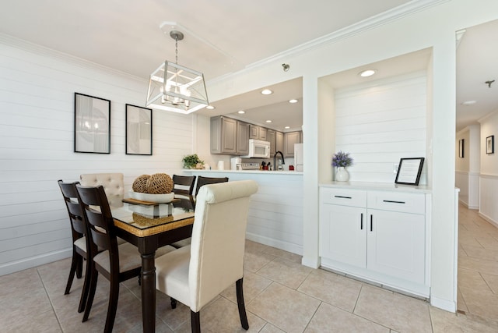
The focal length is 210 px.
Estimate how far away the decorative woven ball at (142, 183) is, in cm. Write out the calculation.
Edges: (133, 191), (150, 175)
Real size ~ 21.3 cm
Apparent size = sqrt((150 - 133)**2 + (191 - 175)**2) = 23 px
Distance from the camera = focal length * real size / apparent size = 210 * 21.3 / 23 = 194.5 cm
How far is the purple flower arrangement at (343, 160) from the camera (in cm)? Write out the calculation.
Edges: (331, 160), (353, 160)
Real size ~ 26.2 cm
Apparent size = 353 - 331 = 22 px
Distance from the camera = focal length * real size / apparent size = 210 * 26.2 / 22 = 250.1 cm
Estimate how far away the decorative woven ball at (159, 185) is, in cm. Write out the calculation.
Edges: (146, 184), (173, 184)
Real size ~ 24.4 cm
Apparent size = 173 - 146 = 27 px
Distance from the camera = focal length * real size / apparent size = 210 * 24.4 / 27 = 189.8 cm
